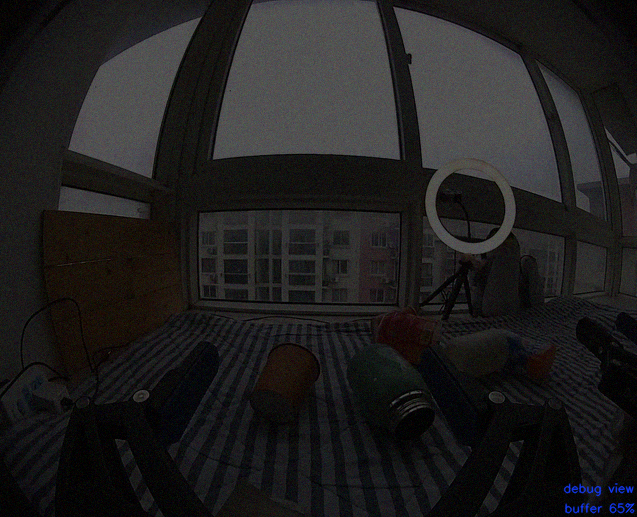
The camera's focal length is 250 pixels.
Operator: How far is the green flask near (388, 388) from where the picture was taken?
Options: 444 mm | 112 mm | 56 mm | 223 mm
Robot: 223 mm
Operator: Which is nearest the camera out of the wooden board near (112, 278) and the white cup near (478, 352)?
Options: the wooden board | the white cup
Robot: the white cup
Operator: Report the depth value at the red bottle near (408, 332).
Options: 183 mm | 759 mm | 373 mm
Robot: 373 mm
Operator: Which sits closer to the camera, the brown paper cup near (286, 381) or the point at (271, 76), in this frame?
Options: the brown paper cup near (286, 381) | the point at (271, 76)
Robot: the brown paper cup near (286, 381)
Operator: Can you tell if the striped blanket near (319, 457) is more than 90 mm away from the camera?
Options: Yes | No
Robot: Yes
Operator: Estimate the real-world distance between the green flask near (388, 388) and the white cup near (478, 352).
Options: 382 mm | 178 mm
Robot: 178 mm
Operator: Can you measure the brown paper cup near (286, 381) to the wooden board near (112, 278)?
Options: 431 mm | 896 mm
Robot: 431 mm
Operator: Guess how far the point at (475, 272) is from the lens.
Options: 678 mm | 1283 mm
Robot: 678 mm
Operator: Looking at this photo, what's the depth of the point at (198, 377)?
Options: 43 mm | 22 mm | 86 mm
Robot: 86 mm
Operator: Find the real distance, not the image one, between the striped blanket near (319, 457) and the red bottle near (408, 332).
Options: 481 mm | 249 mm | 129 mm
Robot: 249 mm
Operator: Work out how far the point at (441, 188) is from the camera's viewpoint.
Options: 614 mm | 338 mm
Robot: 614 mm
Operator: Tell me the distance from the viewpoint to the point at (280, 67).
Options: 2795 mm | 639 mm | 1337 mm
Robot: 639 mm
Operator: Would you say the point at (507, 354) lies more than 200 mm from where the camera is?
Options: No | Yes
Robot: Yes
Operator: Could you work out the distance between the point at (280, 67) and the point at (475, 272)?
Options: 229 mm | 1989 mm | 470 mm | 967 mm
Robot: 967 mm
